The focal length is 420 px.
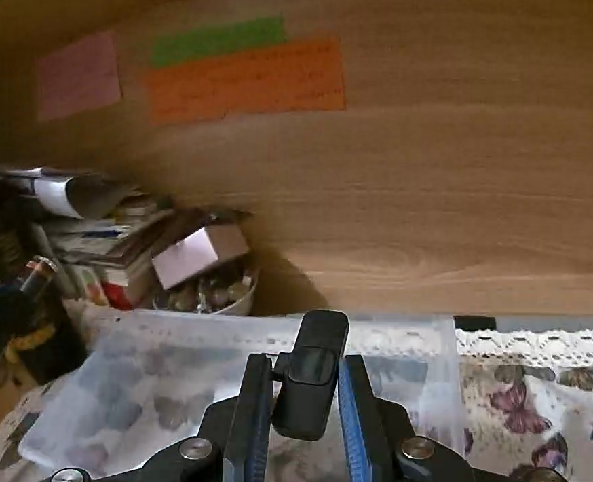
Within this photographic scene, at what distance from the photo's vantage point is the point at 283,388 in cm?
11.1

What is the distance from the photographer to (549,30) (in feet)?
0.888

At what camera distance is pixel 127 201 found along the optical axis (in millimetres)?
435

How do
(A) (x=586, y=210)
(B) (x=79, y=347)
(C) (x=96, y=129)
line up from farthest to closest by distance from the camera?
(C) (x=96, y=129), (B) (x=79, y=347), (A) (x=586, y=210)

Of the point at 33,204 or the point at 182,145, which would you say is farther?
the point at 182,145

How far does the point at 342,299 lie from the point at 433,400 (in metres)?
0.170

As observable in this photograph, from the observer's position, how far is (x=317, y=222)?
1.365 ft

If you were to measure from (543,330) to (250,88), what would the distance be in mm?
347

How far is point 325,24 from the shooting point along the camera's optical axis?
0.329 m

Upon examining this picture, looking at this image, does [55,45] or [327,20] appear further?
[55,45]

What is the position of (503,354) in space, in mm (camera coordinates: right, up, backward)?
(178, -95, -321)

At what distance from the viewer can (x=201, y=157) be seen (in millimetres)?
421

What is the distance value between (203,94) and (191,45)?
5.2cm

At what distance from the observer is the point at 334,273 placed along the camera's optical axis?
43.5 centimetres

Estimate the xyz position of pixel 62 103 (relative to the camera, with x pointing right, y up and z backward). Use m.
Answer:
(-0.284, 0.171, -0.436)

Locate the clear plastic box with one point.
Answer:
[190,395]

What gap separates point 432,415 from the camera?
0.924 ft

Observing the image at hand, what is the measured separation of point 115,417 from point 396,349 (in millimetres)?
252
